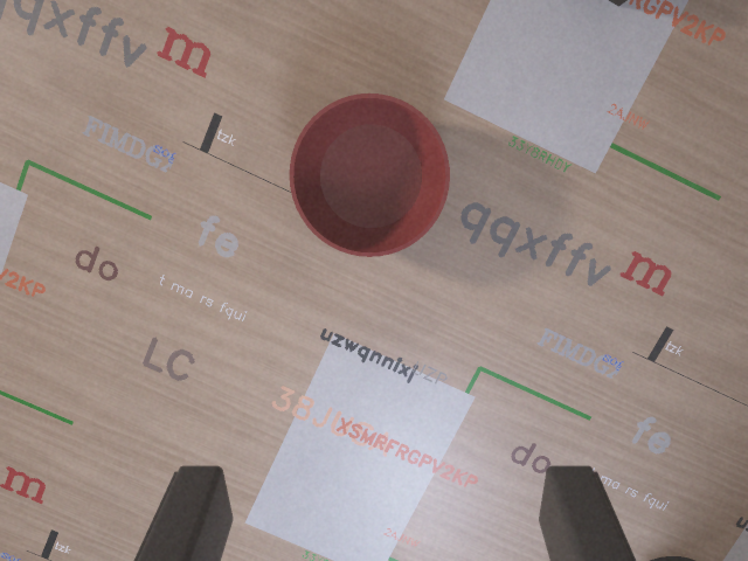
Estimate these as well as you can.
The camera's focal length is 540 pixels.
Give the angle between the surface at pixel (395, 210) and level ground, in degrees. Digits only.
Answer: 0
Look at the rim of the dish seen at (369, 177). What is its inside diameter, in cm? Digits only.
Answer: 10
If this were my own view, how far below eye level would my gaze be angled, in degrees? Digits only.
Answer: 79
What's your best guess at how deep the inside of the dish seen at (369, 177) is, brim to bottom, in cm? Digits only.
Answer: 4
